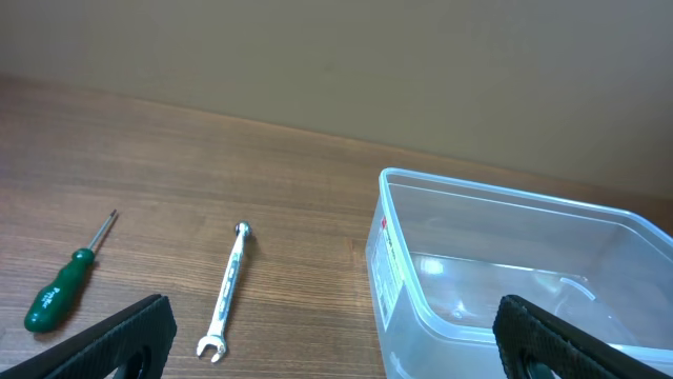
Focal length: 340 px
distance from camera to the green screwdriver? I need it in centimetres.
Answer: ~24.0 centimetres
relative position of the wrench wrt fingertips in gripper coords
I need it in centimetres.
Answer: Left by 8.9 centimetres, then down by 13.3 centimetres, then forward by 10.3 centimetres
Is the white label right of the gripper or left of it?
Answer: Right
Estimate how much forward motion is left before the fingertips draw level with the white label. I need it in centimetres.
Answer: ~15.1 centimetres
distance left right from fingers to the green screwdriver? I need it in centimetres.
Answer: Left by 20.0 centimetres
